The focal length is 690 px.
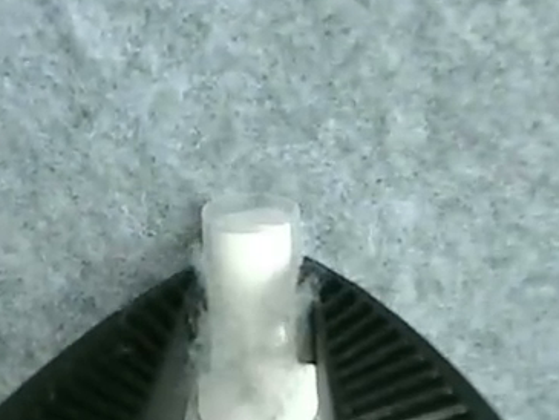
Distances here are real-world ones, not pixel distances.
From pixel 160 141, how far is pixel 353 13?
40 mm

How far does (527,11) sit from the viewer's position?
0.12 meters

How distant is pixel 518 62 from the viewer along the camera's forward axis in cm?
12.1

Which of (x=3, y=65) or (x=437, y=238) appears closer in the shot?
(x=3, y=65)

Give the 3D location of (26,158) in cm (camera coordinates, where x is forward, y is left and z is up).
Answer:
(12.0, 4.5, 0.9)

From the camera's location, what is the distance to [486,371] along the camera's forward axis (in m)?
0.15

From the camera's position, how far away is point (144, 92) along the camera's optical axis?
0.12 metres

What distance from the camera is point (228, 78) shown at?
117 millimetres

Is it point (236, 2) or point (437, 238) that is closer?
point (236, 2)

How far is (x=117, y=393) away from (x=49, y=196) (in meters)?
0.04

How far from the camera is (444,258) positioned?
13.7cm

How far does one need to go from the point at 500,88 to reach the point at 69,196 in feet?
0.26

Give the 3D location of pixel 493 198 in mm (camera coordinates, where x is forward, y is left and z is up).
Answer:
(132, -40, 2)

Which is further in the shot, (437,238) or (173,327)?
(437,238)

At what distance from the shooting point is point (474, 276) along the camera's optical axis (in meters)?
0.14

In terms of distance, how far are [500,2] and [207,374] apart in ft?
0.27

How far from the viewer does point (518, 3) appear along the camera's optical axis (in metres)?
0.12

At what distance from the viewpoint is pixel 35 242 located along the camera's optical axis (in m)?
0.13

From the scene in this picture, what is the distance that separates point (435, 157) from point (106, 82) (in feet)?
0.20

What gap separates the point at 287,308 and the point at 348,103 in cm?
3.7

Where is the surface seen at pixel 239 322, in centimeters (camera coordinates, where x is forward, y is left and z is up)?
(12.0, 0.7, -1.9)
